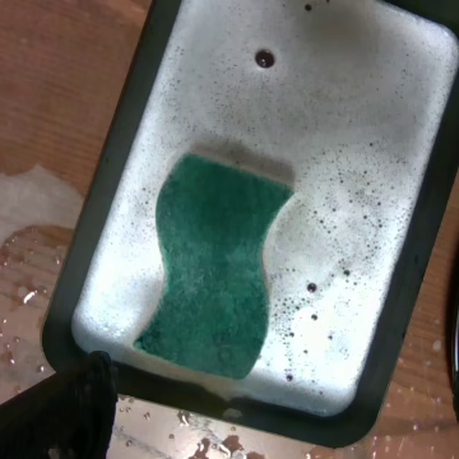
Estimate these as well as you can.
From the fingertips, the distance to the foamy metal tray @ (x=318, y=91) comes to 0.198 m.
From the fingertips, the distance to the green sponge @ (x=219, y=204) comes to 0.162 m.
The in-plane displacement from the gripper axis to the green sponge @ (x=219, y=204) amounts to 0.039 m to the left and 0.022 m down.
